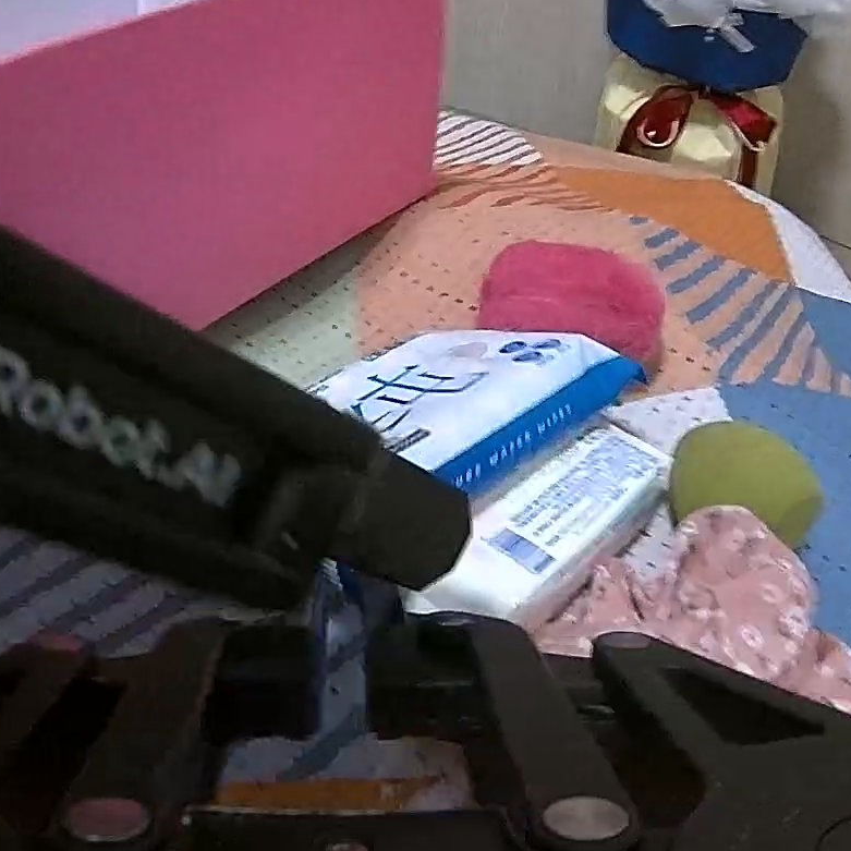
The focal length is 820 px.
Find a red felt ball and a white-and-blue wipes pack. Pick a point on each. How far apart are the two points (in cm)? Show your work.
Red felt ball: at (571, 291), depth: about 24.1 cm
White-and-blue wipes pack: at (485, 394), depth: about 20.4 cm
Difference in the image plane: about 4.7 cm
Depth difference = 24.1 - 20.4 = 3.7 cm
Distance = sqrt(difference in the image plane^2 + depth difference^2) = sqrt(4.7^2 + 3.7^2) = 6.0 cm
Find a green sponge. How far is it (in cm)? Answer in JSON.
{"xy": [748, 483], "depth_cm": 19.6}
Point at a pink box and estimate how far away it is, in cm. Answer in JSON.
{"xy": [137, 143], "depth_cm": 20.9}
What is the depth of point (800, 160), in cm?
80.7
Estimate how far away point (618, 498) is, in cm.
20.2
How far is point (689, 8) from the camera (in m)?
0.57
